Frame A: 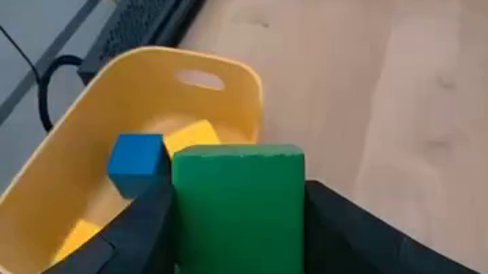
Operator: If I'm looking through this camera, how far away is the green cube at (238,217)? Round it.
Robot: 4 in
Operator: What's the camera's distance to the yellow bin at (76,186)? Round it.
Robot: 10 in
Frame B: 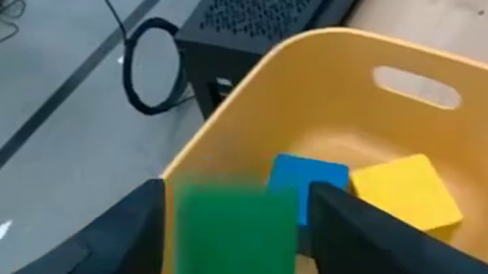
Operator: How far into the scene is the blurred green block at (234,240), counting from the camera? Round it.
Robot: 4 in
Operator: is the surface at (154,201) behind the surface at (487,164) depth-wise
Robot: no
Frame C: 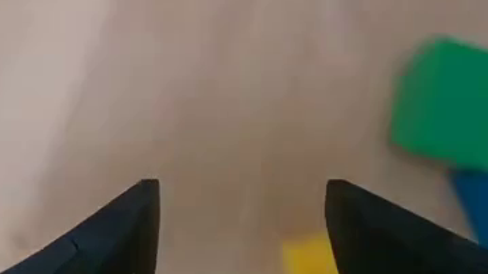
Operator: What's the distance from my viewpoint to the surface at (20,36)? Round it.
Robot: 6 in
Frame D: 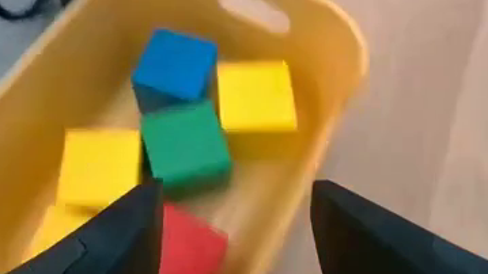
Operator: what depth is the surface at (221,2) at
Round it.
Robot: 7 in
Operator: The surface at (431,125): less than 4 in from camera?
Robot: no
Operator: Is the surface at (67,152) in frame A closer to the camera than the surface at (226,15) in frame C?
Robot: no
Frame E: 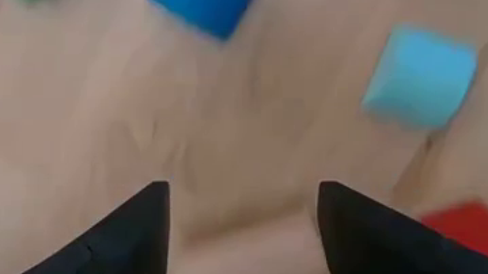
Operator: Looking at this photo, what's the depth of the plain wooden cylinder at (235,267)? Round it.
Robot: 7 in
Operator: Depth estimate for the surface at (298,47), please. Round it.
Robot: 7 in
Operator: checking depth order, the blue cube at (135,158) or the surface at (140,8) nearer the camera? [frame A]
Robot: the blue cube at (135,158)
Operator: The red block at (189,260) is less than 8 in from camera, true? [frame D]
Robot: yes
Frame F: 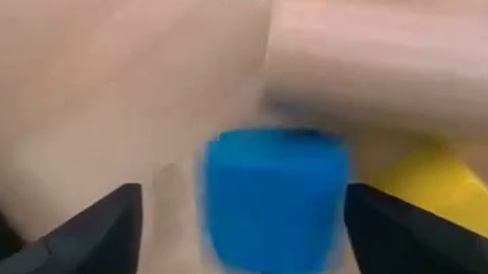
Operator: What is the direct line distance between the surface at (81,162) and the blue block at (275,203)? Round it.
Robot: 3 in
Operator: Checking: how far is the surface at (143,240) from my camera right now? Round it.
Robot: 6 in
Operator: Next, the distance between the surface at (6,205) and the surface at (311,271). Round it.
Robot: 4 in
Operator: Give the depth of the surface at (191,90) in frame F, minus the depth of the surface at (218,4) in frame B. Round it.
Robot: -24 in
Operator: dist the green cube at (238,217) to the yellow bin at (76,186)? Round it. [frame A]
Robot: 7 in
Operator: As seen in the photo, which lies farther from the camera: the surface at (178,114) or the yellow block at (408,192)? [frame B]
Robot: the surface at (178,114)
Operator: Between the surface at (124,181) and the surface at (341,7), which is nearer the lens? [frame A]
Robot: the surface at (124,181)
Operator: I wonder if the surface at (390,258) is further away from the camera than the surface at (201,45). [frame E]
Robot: no
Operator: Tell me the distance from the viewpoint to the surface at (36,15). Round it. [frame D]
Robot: 45 in
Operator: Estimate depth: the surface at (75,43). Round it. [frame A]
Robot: 67 in
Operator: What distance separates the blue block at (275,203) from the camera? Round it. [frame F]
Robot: 4 in
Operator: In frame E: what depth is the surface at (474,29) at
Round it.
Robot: 7 in
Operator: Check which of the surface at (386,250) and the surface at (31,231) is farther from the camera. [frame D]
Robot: the surface at (31,231)
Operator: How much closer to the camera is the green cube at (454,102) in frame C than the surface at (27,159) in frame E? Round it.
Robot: 2 in
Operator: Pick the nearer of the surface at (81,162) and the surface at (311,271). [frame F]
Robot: the surface at (311,271)
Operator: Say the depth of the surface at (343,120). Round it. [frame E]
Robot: 7 in
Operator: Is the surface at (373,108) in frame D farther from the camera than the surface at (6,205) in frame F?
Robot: yes
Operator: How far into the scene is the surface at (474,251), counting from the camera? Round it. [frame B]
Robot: 7 in
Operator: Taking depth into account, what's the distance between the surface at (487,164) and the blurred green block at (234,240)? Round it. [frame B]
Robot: 5 in
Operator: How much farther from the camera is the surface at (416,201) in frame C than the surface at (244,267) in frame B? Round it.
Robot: 3 in
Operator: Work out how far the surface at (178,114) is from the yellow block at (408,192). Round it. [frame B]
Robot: 47 in
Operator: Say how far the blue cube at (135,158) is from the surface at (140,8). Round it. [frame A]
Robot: 26 in
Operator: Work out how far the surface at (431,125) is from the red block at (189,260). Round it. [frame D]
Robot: 5 in
